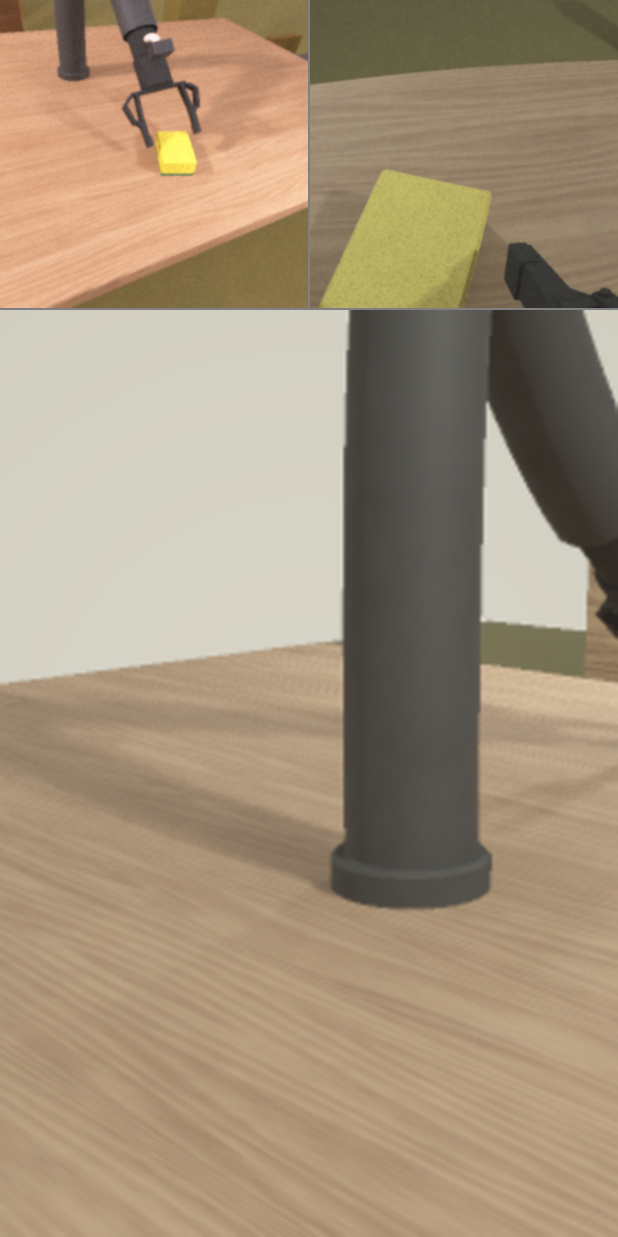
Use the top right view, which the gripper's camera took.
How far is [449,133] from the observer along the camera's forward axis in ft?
0.857

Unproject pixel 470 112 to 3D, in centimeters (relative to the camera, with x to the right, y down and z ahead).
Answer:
(0.5, -3.3, 27.6)

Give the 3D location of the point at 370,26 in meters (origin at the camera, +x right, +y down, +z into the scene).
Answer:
(-0.459, -0.651, 1.597)

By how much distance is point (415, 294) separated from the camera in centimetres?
14.9

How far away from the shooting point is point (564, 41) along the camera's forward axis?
1.529 meters

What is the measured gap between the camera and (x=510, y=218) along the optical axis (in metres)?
0.217

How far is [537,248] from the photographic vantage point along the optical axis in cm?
20.4

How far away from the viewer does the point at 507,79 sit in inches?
11.98

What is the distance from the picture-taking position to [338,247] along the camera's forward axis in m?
0.198

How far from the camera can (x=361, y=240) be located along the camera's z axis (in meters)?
0.164

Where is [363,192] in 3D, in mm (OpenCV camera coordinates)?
(-68, 27, 225)

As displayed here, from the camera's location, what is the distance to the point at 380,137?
257 millimetres
